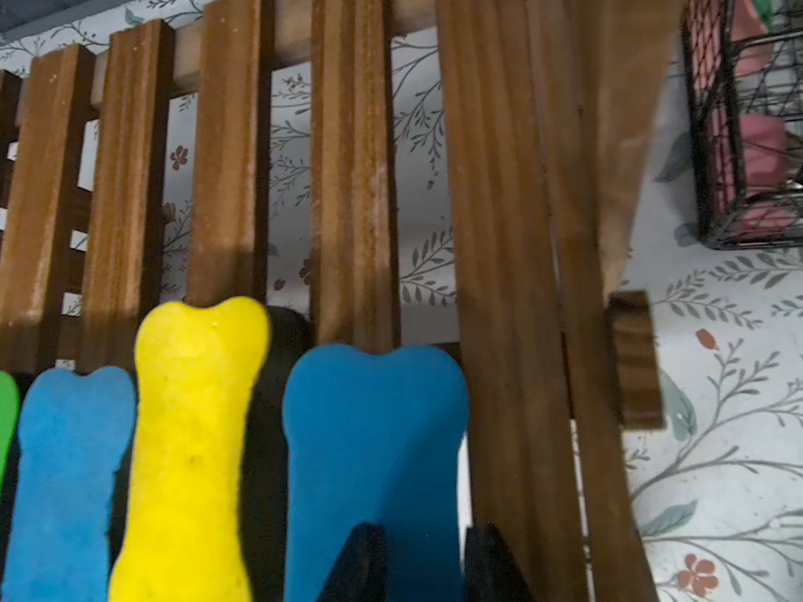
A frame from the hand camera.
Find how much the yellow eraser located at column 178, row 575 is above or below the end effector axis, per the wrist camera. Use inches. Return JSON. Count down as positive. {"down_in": 0.7}
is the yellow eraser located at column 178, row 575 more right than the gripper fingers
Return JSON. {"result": false}
